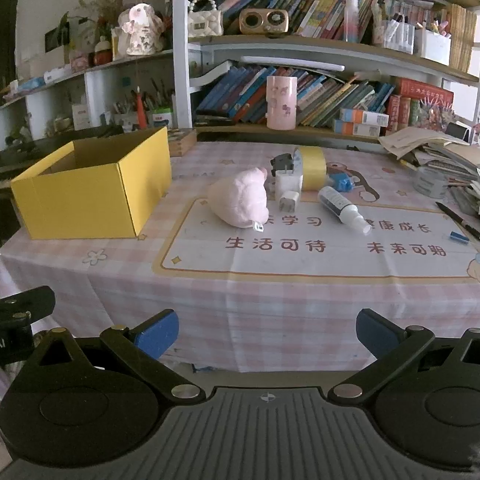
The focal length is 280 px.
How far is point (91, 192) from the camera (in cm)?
31.9
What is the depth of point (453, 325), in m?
0.297
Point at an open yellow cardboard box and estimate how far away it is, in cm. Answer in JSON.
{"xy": [88, 191], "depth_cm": 31.7}
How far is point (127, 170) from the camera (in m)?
0.329
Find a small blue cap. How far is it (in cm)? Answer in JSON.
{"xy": [459, 237], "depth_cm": 38.1}
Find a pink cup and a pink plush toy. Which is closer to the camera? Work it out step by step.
Pink cup: at (281, 102), depth: about 69.3 cm
Pink plush toy: at (240, 201), depth: about 35.3 cm
Depths: 35.3 < 69.3
Answer: pink plush toy
